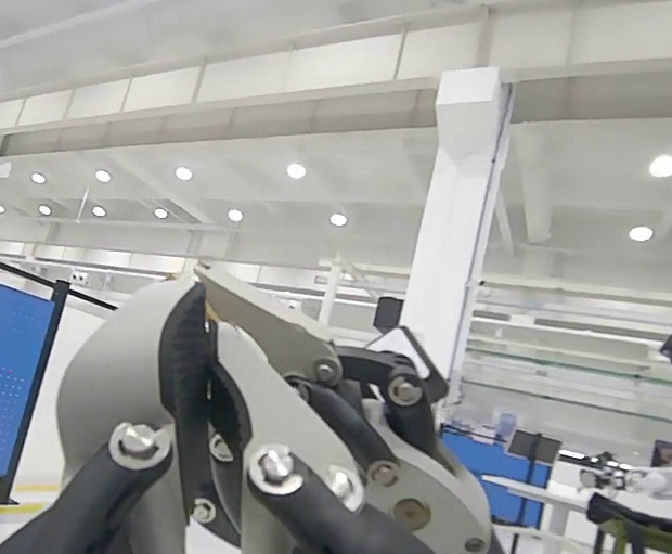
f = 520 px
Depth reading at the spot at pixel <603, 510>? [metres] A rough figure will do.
roughly 1.6 metres
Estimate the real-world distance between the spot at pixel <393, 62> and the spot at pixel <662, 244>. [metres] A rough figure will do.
roughly 4.4 metres
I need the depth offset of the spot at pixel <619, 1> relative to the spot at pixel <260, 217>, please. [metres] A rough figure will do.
roughly -1.9 metres
